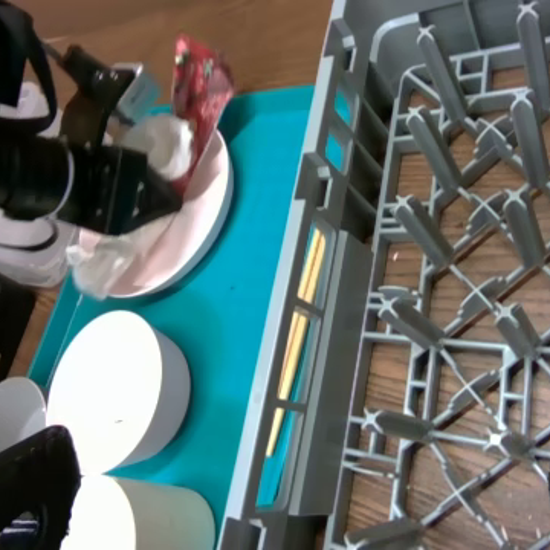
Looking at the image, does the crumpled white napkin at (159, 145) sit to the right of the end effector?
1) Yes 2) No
2)
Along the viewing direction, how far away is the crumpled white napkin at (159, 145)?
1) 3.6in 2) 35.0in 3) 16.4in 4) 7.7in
3)
